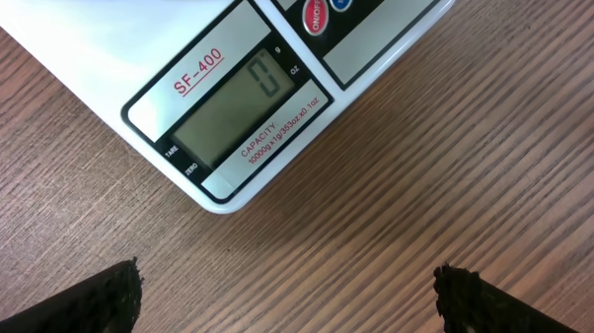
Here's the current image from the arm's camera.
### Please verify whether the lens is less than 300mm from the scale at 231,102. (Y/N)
Y.

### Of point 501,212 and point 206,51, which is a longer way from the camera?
Point 501,212.

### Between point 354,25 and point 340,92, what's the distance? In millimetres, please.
About 28mm.

